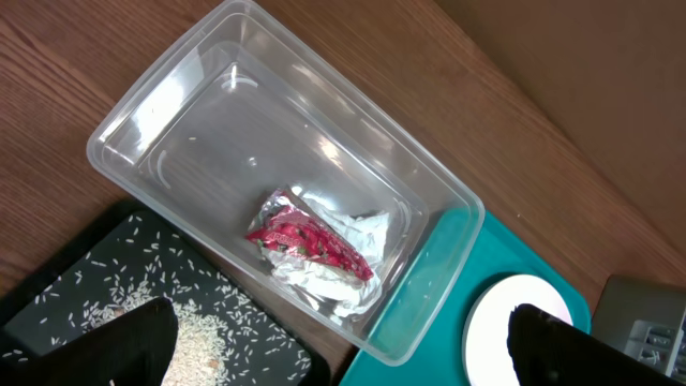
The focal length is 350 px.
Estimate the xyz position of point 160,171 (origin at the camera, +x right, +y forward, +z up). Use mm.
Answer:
(-185, 349, 23)

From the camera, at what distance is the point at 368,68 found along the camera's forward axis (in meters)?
0.447

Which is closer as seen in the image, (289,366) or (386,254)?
(289,366)

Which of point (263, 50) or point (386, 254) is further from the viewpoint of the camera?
point (386, 254)

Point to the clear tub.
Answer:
(193, 97)

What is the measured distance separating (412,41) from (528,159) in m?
0.247

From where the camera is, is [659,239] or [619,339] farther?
[659,239]

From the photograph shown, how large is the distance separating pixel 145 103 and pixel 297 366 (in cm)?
30.0

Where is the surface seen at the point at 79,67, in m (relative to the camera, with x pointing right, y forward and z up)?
(-0.260, 0.339, 0.125)

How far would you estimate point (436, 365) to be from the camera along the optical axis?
434 mm

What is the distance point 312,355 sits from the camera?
1.263 ft

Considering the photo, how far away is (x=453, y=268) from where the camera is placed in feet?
1.114

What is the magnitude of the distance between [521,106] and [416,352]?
38.7 cm

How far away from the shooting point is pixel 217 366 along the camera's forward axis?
0.351 m

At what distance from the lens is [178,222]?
11.83 inches

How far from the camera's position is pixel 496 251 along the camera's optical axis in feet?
1.578

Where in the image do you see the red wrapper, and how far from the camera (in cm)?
(309,238), 33.7 cm

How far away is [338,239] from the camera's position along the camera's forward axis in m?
0.353

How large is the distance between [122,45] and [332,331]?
379mm
